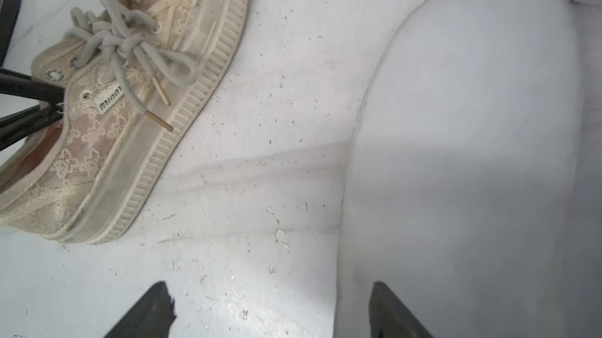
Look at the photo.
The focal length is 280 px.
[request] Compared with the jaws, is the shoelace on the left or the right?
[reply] Left
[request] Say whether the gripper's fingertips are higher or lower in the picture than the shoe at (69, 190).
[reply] Lower
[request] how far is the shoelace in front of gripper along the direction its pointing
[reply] 12.5 cm
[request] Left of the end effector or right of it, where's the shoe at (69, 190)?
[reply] Left
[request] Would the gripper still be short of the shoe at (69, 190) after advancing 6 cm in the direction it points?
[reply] Yes
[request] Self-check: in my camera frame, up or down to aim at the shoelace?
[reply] Up
